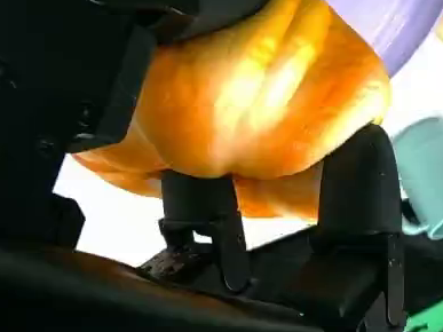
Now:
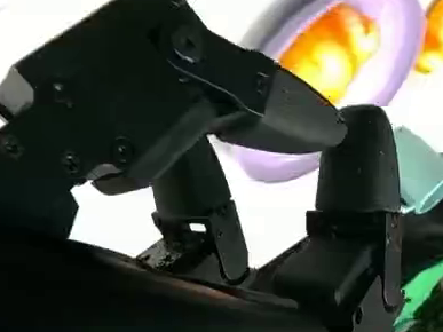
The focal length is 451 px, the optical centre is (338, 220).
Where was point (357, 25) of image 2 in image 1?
out of view
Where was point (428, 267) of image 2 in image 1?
out of view
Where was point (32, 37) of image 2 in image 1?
out of view
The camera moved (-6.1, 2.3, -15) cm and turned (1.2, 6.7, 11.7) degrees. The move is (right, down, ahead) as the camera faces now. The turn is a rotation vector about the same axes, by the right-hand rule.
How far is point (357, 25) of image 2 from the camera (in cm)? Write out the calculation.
In image 1: out of view, so can't triangulate
Depth ≈ 30.3 cm
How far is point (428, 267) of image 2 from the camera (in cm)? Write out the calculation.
In image 1: out of view, so can't triangulate
Depth ≈ 109.5 cm
